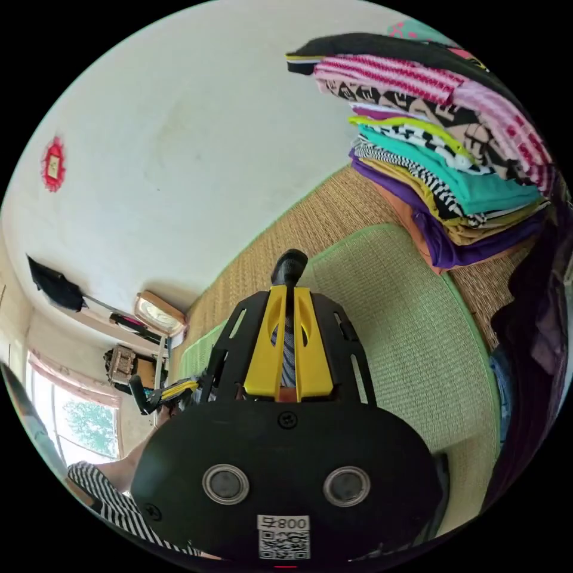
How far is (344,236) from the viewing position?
31.4cm

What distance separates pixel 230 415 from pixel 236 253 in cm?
61.9

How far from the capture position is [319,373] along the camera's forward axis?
0.065 m

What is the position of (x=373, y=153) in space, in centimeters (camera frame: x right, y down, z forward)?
(13.7, -22.4, 19.5)

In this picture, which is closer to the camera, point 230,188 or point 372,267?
point 372,267

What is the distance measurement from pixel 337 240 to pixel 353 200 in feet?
0.358

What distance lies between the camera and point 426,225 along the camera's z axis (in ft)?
0.505

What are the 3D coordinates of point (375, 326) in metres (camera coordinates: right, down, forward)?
(0.123, 0.050, 0.220)

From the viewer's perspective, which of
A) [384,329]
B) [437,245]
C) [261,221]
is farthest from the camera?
[261,221]

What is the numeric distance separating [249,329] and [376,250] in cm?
25.7

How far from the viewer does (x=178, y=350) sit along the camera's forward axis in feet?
2.627

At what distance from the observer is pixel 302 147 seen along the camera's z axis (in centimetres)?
33.2

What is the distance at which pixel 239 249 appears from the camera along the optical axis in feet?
1.943

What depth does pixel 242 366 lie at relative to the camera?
0.216ft

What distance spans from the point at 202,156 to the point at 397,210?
0.456m

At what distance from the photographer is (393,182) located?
0.196m

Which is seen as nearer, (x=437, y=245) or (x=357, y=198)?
(x=437, y=245)

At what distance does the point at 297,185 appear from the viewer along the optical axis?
427 mm

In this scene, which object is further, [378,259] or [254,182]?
[254,182]

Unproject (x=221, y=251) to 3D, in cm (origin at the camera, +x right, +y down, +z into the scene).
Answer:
(-25.3, -15.1, 59.0)

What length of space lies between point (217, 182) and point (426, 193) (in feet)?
1.548

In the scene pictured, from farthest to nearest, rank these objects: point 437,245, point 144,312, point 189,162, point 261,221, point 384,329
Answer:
1. point 144,312
2. point 261,221
3. point 189,162
4. point 384,329
5. point 437,245

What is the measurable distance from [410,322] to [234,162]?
0.505 metres
